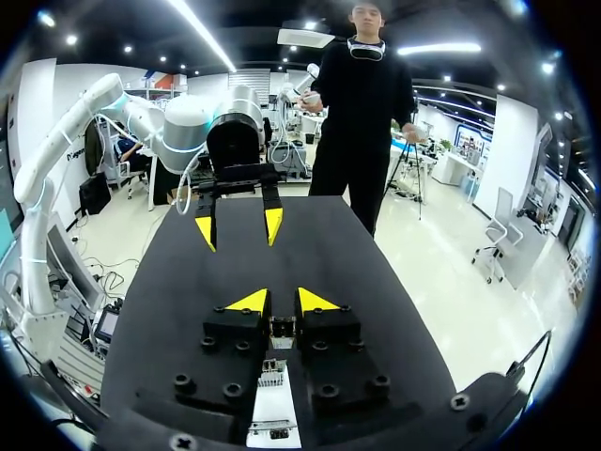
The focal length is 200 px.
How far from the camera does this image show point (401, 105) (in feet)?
2.495

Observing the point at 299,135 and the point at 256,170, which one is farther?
the point at 299,135

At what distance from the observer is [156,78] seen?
352.2 centimetres

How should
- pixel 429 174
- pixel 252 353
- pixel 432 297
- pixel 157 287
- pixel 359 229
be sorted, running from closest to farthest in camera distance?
pixel 252 353 < pixel 157 287 < pixel 359 229 < pixel 432 297 < pixel 429 174

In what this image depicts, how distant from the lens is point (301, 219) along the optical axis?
630mm

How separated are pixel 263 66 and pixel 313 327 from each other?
6677 millimetres

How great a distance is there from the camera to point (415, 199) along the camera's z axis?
2.602 metres

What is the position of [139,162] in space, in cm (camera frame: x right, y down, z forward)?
(-204.7, -78.3, 205.9)

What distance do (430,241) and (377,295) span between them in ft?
6.450

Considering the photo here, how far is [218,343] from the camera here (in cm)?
6.4

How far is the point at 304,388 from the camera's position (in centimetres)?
23.1

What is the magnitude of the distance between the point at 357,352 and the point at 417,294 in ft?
5.351

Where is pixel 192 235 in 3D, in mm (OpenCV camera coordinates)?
(-287, 48, 542)

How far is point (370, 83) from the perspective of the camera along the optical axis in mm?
672

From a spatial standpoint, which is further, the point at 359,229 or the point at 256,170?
the point at 359,229

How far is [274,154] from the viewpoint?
8.005 ft

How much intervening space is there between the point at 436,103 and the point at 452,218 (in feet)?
17.429

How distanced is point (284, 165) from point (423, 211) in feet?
6.703

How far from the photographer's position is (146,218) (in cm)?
192.0

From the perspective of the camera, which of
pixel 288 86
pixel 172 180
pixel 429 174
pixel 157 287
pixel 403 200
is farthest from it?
pixel 429 174

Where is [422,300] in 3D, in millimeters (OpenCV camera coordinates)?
(1027, 627, 1195)

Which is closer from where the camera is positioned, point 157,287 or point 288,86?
point 157,287

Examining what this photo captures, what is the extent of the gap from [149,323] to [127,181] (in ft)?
12.621
